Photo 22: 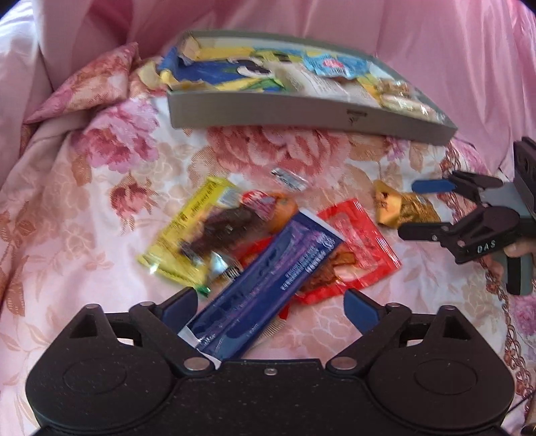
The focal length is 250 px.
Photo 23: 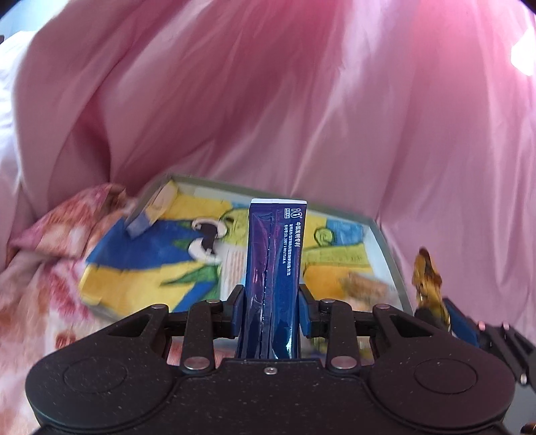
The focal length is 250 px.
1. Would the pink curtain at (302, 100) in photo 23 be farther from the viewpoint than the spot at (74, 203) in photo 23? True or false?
true
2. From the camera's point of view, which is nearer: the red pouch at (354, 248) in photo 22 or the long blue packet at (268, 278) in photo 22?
long blue packet
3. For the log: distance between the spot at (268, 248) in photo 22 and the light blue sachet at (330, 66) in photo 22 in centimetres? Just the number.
21.9
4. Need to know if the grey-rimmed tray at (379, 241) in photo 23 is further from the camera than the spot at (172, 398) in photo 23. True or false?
true
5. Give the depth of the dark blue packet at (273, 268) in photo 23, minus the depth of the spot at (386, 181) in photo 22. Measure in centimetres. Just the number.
-12.9
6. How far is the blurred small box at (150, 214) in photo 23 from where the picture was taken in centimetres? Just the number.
30.8
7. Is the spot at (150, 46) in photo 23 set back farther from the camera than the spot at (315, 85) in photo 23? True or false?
false
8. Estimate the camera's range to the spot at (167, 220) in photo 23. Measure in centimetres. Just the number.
32.7
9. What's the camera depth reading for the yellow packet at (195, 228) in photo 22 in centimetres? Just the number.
17.8
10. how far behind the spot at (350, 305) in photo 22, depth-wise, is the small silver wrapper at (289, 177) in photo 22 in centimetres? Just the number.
11.7
